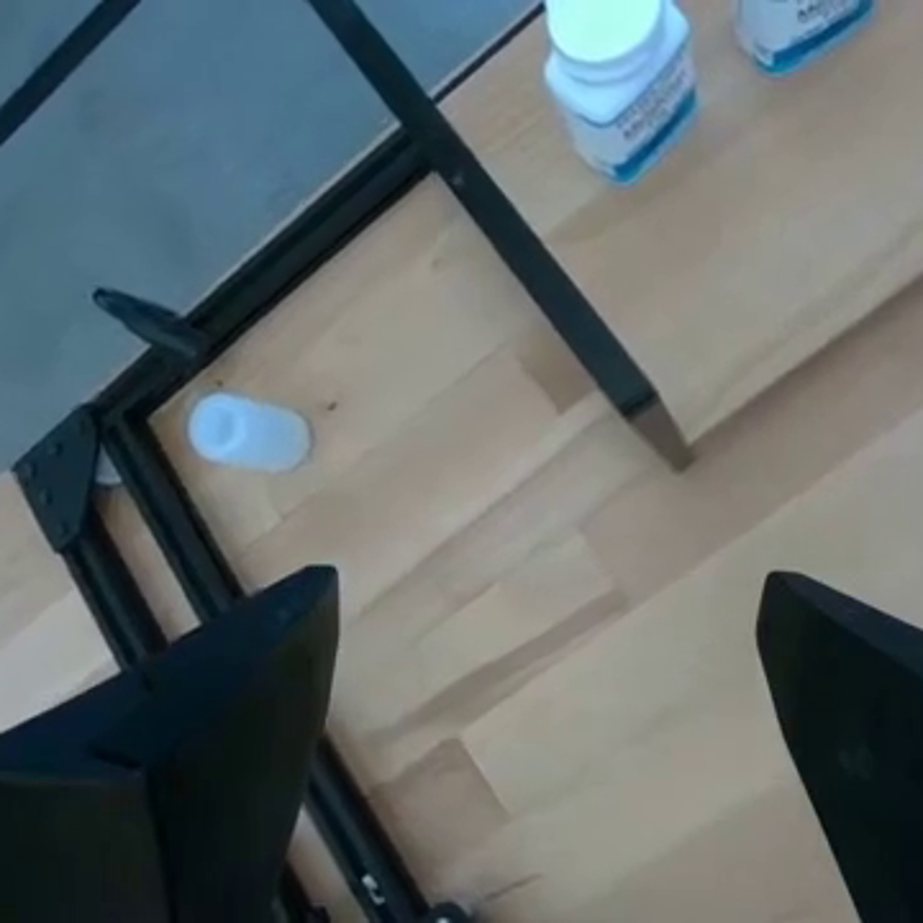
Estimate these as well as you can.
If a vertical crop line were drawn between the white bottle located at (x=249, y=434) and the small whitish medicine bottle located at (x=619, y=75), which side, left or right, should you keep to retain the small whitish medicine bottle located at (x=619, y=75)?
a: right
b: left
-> a
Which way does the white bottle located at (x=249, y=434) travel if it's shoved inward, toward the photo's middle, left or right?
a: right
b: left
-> a
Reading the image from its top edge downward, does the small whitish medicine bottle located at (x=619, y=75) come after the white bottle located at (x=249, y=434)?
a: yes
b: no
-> b
